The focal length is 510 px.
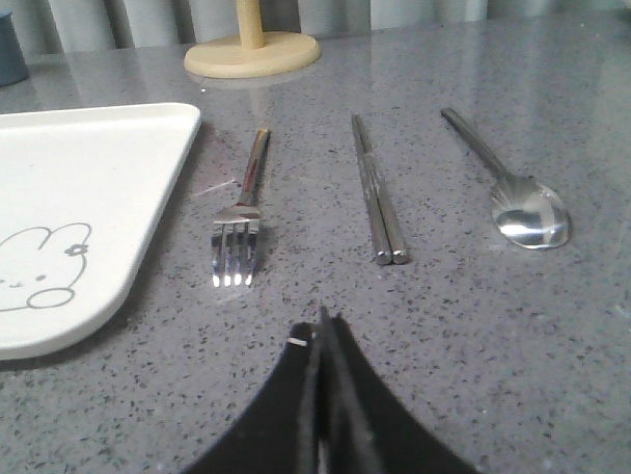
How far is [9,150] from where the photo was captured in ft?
1.248

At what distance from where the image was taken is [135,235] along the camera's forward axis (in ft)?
0.893

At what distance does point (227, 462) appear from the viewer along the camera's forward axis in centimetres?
6.6

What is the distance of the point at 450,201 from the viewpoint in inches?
11.12

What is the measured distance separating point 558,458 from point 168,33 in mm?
661

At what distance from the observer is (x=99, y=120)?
412 mm

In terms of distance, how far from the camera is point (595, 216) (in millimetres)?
260

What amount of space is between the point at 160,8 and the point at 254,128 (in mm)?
360

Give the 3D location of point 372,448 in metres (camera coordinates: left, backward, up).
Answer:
(-0.007, -0.068, -0.028)

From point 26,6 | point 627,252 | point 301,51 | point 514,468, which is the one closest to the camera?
point 514,468

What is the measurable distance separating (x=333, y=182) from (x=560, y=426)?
0.185m

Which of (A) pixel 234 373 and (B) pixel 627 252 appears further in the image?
(B) pixel 627 252

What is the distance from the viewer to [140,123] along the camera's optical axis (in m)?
0.408

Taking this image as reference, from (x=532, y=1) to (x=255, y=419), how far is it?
71.6 centimetres

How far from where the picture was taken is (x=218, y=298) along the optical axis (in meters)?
0.228

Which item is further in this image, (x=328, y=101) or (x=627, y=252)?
(x=328, y=101)

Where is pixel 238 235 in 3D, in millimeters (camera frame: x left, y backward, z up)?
(36, -240, 1)

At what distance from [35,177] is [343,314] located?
24.6 cm

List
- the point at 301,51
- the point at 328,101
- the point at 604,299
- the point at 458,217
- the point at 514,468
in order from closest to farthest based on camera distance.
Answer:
the point at 514,468
the point at 604,299
the point at 458,217
the point at 328,101
the point at 301,51

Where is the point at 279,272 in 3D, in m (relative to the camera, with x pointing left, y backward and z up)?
(0.017, -0.240, -0.017)

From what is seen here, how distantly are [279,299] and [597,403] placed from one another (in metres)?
0.123

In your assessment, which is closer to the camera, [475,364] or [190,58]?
[475,364]

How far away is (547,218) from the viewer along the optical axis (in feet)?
0.822
